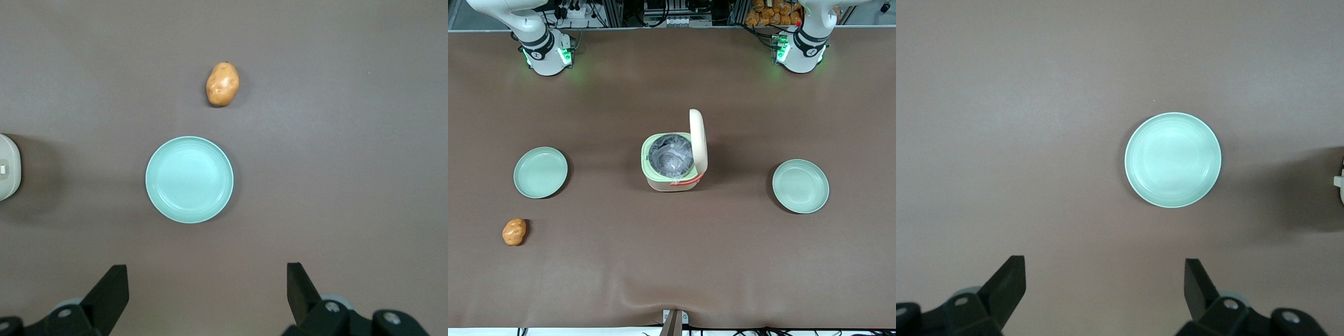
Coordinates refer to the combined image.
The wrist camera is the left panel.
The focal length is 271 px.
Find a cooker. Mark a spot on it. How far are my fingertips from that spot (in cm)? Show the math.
Where the fingertips would meet: pixel (210, 261), depth ≈ 15.5 cm
Cooker: pixel (8, 177), depth ≈ 57.2 cm
Forward = object depth − fingertip depth = 57.2 − 15.5 = 41.7 cm
Right of the fingertips ≈ -46.0 cm
Down from the fingertips ≈ -3.4 cm
Straight-line distance = √(forward² + right² + down²) = √(41.7² + (-46.0)² + (-3.4)²) = 62.2 cm
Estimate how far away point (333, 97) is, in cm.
61.5
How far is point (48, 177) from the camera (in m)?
0.63
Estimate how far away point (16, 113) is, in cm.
61.3
